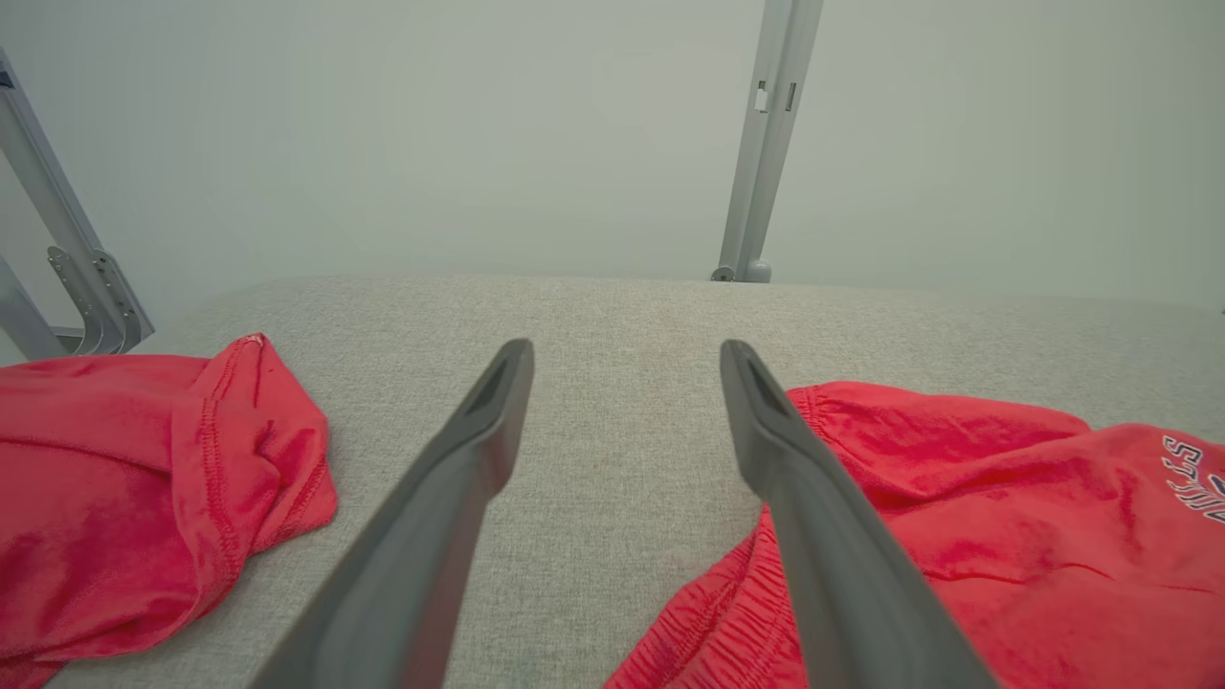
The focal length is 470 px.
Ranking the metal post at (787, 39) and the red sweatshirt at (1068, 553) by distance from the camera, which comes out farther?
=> Looks like the metal post.
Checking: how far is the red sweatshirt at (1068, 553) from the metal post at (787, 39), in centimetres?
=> Roughly 60.8 cm in a straight line.
